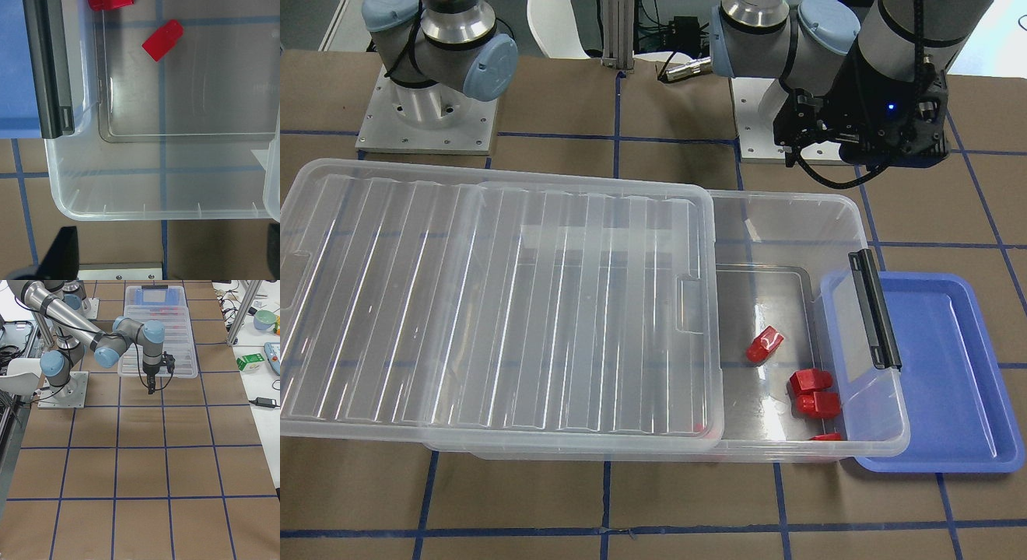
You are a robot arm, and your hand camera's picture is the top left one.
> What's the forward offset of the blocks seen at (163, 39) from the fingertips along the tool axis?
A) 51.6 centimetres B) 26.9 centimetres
B
